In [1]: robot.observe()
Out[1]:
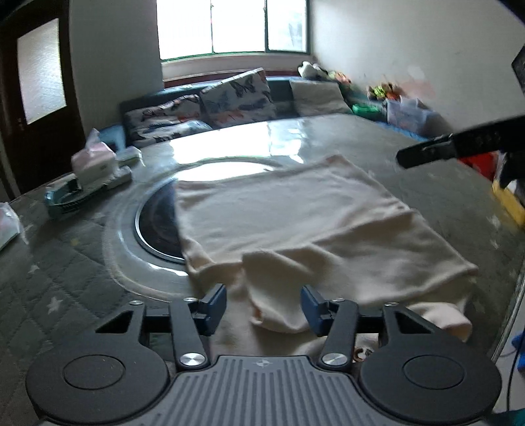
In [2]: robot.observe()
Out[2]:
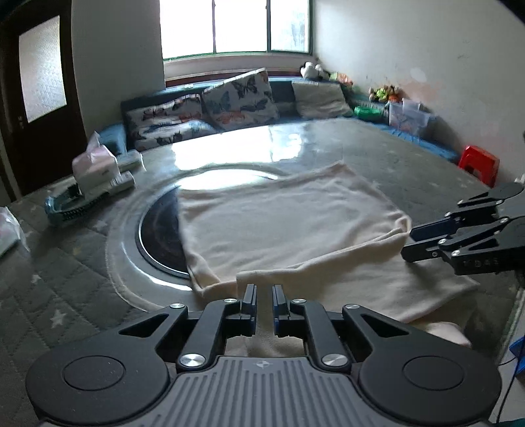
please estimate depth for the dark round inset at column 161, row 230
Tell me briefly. The depth is 29.3 cm.
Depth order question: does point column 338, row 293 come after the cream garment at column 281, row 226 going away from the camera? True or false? False.
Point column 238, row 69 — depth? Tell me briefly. 234.1 cm from the camera.
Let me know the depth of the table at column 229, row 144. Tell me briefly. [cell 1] Maybe 49.9 cm.
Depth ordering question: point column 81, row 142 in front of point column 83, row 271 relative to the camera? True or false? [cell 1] False.
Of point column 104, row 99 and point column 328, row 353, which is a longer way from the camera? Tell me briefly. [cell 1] It's point column 104, row 99.
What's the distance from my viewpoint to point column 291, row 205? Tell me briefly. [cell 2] Approximately 32.2 cm.
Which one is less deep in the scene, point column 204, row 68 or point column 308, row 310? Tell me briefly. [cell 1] Closer: point column 308, row 310
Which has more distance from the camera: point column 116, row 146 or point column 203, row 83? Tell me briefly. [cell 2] Farther: point column 203, row 83
